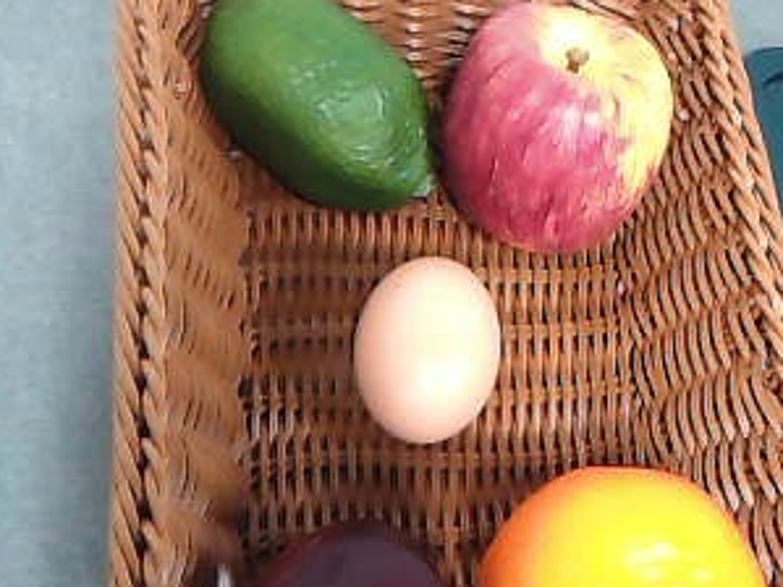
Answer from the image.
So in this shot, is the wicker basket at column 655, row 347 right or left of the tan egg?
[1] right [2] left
1

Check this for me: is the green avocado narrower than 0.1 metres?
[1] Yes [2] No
1

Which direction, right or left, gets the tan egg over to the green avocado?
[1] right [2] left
2

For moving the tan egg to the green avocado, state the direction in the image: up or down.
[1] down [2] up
2

